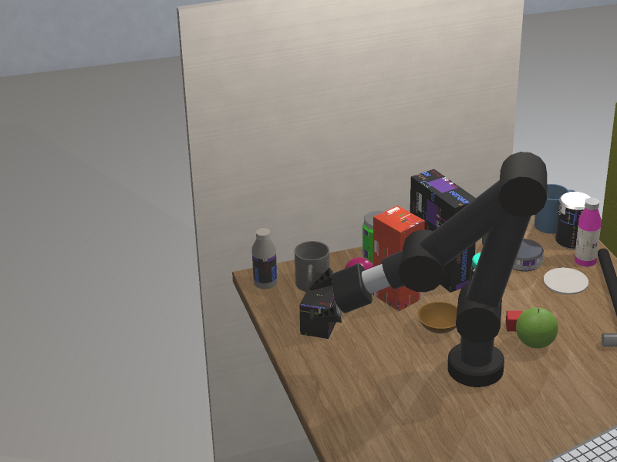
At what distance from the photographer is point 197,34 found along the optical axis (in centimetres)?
279.9

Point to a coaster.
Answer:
[565,281]

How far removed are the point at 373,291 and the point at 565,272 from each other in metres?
0.550

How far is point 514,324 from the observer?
8.386ft

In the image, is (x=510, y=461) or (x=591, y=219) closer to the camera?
(x=510, y=461)

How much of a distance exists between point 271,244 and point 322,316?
1.054 feet

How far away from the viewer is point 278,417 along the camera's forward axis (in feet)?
11.332

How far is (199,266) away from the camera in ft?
10.243

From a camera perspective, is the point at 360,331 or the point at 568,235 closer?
the point at 360,331

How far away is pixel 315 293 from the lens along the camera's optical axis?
256.5 centimetres

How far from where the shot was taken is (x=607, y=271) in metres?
2.700

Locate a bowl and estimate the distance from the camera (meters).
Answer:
(438,316), 2.605 meters

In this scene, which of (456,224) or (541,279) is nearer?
(456,224)

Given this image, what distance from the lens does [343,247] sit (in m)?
3.226

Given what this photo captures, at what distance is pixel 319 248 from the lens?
271.8 centimetres

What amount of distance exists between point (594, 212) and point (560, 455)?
654 millimetres

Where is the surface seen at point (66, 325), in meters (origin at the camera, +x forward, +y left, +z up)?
(4.151, 0.792, -0.310)

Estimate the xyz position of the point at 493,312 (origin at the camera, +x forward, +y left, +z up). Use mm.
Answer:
(2333, -342, -150)

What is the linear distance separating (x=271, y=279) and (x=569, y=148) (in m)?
2.664
